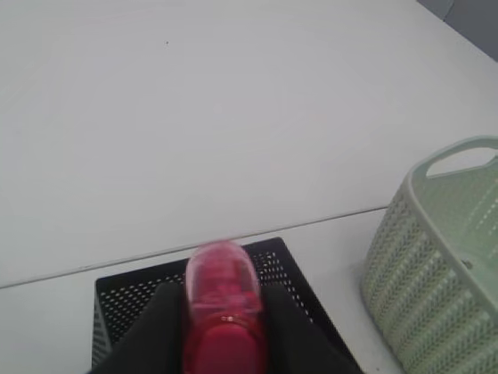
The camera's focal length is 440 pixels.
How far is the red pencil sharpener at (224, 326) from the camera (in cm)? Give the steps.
Real size ~ 1.6 cm
Edge pixels: (189, 326), (262, 326)
Apparent size = 262 - 189 = 73 px
Depth = focal length * real size / apparent size = 440 * 1.6 / 73 = 9.6 cm
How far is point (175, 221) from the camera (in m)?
0.306
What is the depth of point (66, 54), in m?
0.419
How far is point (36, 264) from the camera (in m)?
0.261
